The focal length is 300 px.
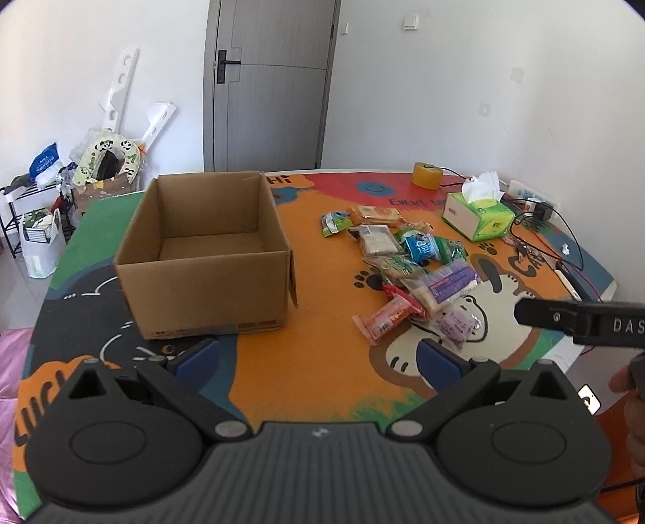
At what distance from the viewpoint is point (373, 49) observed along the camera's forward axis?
1291 mm

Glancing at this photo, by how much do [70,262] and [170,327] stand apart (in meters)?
0.229

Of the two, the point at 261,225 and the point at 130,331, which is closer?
the point at 130,331

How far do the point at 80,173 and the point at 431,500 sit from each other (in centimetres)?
184.2

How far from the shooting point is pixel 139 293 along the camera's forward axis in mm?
231

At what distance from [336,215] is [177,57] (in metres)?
1.698

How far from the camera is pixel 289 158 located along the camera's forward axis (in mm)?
2087

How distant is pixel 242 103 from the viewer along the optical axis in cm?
168.9

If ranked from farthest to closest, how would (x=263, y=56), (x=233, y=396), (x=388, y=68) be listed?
1. (x=263, y=56)
2. (x=388, y=68)
3. (x=233, y=396)

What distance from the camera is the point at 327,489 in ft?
0.141

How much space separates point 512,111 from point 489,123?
11.1 cm

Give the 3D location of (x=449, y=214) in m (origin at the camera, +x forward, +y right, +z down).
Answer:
(0.521, 0.243, -0.104)

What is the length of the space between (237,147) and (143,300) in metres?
1.888

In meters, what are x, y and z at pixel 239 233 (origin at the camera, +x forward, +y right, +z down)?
(0.430, -0.117, -0.055)

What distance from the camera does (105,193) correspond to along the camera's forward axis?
1361 mm

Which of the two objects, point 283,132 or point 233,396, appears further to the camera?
point 283,132

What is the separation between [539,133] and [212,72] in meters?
1.746

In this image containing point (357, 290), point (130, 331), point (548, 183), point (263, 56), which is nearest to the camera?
point (130, 331)

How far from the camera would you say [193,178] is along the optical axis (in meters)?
0.367

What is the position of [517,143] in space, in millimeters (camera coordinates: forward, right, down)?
(781, 660, -425)

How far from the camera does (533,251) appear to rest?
1.608 feet

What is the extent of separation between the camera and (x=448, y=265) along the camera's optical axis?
0.355m

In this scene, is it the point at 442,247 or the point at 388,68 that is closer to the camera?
the point at 442,247
